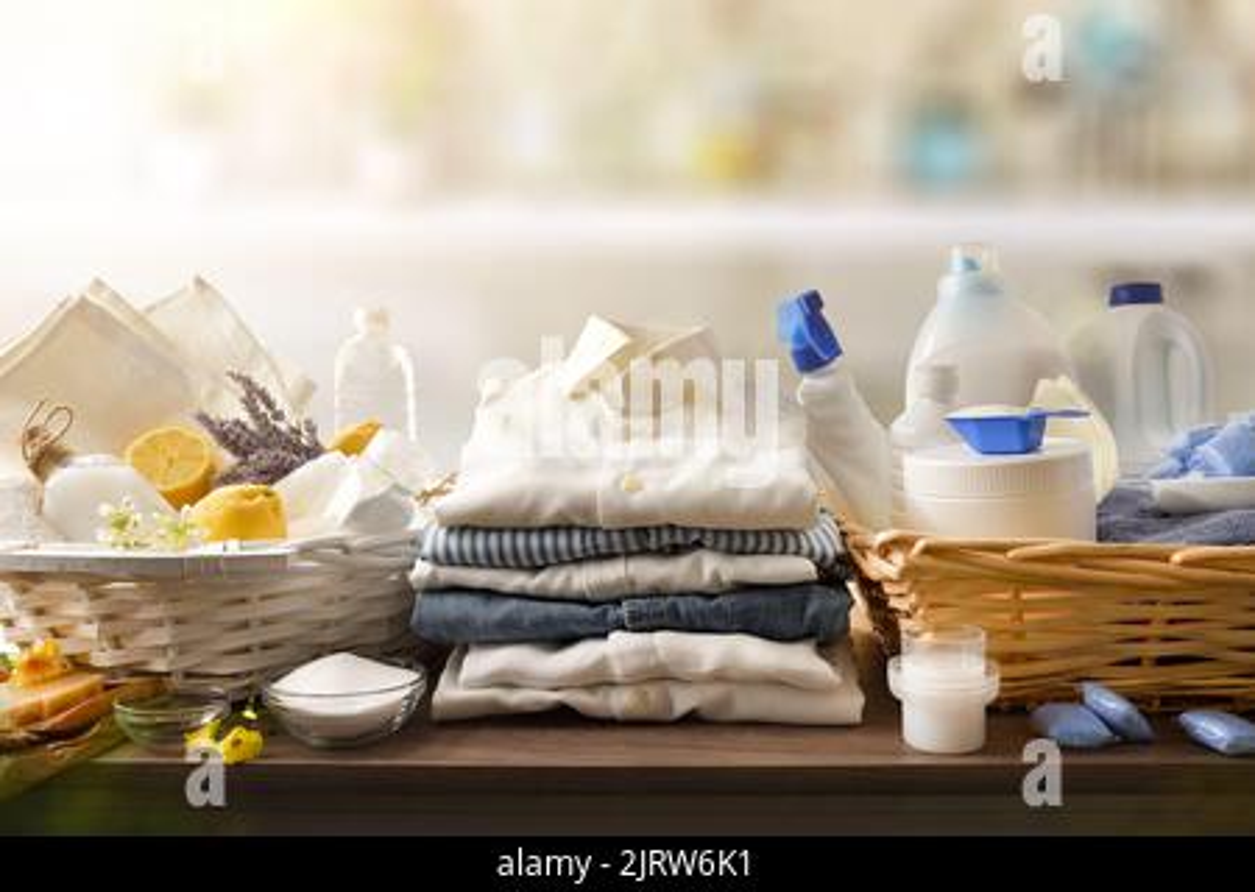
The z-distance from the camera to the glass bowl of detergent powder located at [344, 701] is 1.42 meters.
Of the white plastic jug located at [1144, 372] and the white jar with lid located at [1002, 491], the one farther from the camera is the white plastic jug.
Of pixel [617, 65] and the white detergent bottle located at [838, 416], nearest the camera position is the white detergent bottle located at [838, 416].
